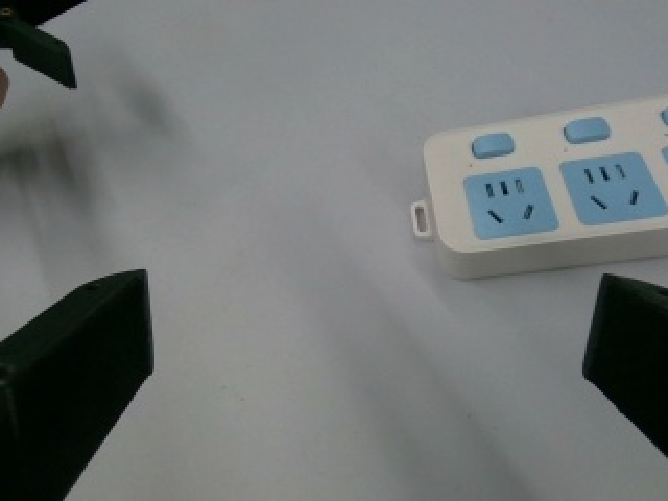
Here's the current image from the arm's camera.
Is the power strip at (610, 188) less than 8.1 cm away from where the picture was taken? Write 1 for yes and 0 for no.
0
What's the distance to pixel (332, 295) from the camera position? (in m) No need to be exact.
0.23
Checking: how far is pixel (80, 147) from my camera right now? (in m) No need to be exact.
0.33
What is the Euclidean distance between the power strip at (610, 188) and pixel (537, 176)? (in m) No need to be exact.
0.03
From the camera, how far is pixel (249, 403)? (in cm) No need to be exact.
21
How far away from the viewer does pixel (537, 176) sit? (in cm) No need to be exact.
20
